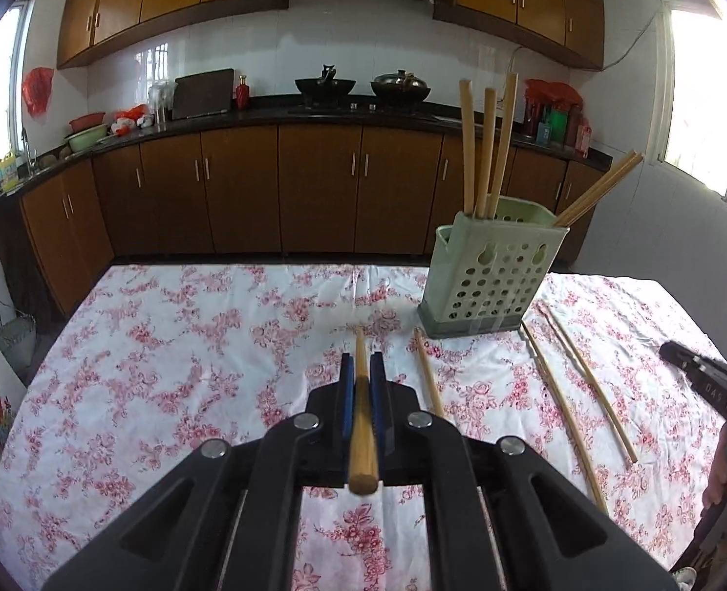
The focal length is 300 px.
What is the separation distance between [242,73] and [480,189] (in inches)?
73.49

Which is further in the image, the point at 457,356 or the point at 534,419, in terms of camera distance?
the point at 457,356

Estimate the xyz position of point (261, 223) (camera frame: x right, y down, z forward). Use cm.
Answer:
(-50.1, -35.4, 139.0)

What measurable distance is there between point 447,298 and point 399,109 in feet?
4.649

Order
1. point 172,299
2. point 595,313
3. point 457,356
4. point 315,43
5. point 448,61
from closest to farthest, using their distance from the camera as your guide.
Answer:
point 457,356 → point 172,299 → point 595,313 → point 315,43 → point 448,61

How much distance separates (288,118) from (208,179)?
47.7 centimetres

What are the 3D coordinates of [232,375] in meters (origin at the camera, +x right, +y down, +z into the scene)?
(-0.119, 0.073, 0.250)

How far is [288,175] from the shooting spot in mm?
1258

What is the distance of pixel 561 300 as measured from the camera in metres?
0.390

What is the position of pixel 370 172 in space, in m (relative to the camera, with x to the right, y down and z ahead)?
(0.033, -0.559, 1.287)

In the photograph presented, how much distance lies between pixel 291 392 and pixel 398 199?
4.204 feet

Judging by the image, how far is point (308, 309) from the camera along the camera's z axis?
1.090ft

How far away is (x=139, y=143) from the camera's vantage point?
1.027 m

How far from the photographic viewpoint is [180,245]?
4.609 feet

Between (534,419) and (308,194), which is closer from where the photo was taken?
(534,419)

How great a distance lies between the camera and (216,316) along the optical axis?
1.009 feet

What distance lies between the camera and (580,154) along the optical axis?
1.311 m

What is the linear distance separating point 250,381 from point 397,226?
1326 millimetres

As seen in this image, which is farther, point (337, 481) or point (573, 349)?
point (573, 349)

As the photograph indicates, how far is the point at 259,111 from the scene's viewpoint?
126.7 cm

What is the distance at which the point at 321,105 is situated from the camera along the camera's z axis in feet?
4.181

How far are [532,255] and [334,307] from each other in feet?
0.718

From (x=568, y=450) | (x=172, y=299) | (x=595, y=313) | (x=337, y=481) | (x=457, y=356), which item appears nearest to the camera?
(x=337, y=481)
